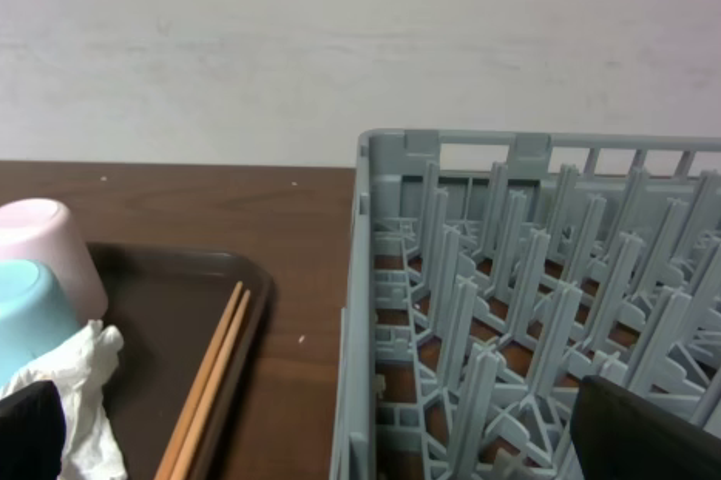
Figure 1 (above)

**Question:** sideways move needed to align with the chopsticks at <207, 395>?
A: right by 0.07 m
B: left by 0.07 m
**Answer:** B

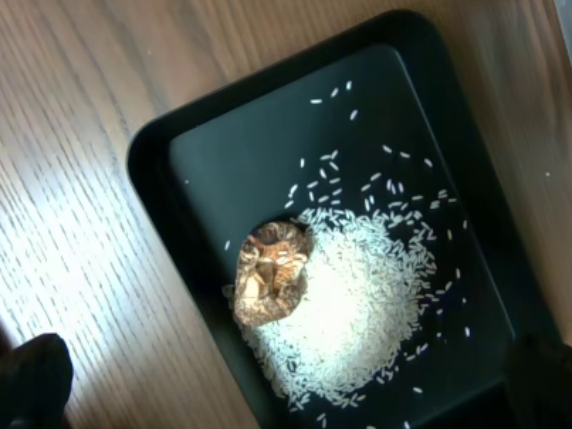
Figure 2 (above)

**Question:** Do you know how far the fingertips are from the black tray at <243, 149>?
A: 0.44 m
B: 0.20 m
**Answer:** B

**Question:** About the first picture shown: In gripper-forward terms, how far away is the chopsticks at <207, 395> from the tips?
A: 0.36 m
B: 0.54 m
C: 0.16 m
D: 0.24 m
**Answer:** C

